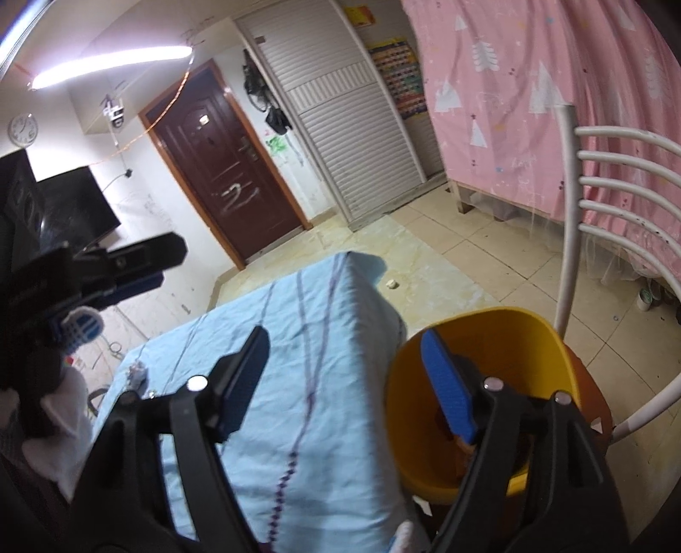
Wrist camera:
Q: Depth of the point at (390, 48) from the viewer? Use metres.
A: 1.517 m.
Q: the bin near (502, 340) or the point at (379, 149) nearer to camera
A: The bin near (502, 340).
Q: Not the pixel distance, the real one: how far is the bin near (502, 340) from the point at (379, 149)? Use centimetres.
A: 186.2 cm.
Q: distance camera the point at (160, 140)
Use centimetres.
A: 185.1 cm.
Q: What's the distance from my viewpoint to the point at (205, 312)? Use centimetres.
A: 209.7 cm.
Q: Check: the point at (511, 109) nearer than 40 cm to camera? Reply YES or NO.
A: NO.
